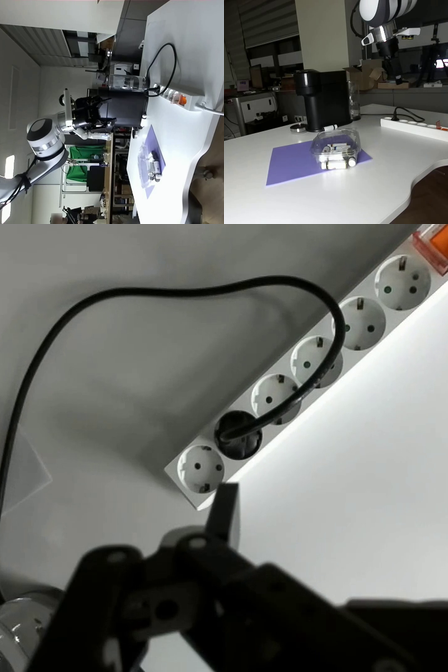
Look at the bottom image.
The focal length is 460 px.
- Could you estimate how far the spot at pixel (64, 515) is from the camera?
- 46.4 cm
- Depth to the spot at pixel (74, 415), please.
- 45.4 cm
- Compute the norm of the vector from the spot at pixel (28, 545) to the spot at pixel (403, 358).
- 39.6 cm
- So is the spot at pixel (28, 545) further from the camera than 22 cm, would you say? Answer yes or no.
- yes
